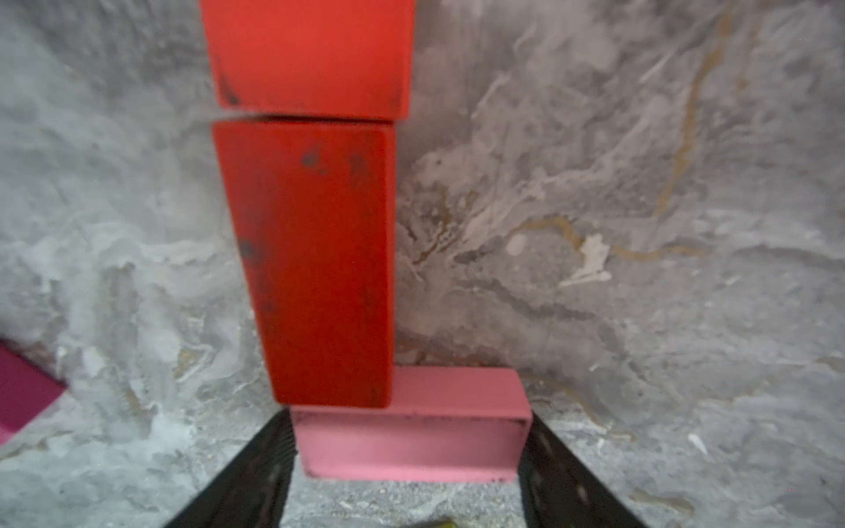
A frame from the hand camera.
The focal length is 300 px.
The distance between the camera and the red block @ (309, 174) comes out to 4.9 cm.
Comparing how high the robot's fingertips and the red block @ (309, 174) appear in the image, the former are lower.
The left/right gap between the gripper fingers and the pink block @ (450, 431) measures 1.1 cm right.
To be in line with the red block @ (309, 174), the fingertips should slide 1.6 cm left.
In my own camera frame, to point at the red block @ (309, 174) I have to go up.
